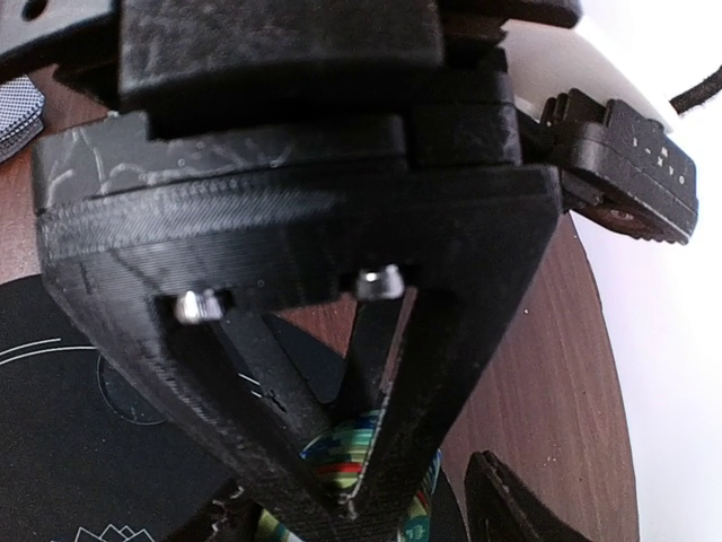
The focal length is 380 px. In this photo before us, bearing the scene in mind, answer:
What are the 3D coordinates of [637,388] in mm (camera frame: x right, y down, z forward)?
(312, 140, 349)

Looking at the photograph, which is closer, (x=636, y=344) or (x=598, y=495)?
(x=598, y=495)

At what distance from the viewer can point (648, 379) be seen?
0.339 m

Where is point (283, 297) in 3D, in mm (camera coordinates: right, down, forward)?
(-9, 3, 42)

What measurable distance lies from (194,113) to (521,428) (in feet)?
1.099

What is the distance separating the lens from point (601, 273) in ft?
1.294

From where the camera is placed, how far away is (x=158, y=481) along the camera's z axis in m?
0.179

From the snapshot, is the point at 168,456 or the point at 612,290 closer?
the point at 168,456

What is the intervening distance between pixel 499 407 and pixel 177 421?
293 mm

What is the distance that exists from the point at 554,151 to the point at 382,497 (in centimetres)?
8.0

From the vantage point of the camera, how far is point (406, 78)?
0.033 metres

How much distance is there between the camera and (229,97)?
3.2cm

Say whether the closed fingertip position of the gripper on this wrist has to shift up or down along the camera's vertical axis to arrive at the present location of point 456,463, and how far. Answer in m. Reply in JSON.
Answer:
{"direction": "down", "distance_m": 0.093}

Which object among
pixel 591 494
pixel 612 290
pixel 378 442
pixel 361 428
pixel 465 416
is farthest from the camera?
pixel 612 290

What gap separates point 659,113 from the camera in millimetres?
67

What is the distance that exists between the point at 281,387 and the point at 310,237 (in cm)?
6.2

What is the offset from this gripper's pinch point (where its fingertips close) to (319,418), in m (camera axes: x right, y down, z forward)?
(-0.014, -0.016, 0.002)

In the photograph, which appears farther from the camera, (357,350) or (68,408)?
(68,408)

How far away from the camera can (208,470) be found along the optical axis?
194mm

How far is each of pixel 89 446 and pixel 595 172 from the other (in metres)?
0.266

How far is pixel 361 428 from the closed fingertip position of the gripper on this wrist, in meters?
0.017

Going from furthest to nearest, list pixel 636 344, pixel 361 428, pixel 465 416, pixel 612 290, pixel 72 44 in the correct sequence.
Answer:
1. pixel 612 290
2. pixel 636 344
3. pixel 465 416
4. pixel 361 428
5. pixel 72 44

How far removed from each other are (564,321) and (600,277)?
9.7 cm

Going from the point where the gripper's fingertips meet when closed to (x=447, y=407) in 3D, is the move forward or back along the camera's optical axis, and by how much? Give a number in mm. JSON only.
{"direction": "back", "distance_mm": 37}

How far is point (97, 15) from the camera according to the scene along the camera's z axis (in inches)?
0.95

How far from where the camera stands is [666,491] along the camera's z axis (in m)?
0.297

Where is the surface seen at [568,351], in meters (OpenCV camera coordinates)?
(0.202, 0.084, 0.341)
